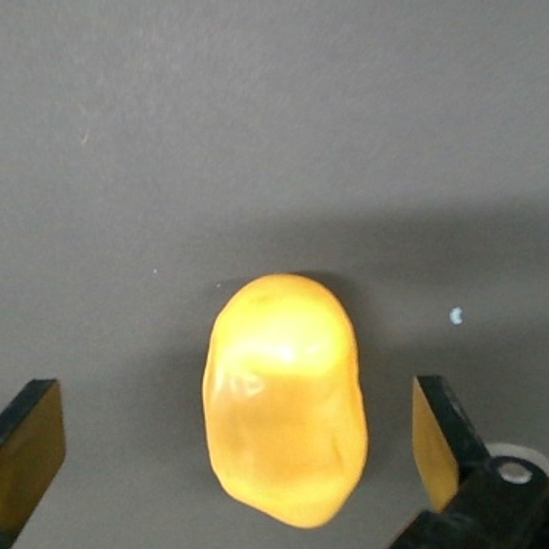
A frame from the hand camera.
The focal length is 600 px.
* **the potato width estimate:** 6 centimetres.
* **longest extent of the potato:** 9 centimetres.
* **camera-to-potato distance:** 20 centimetres.
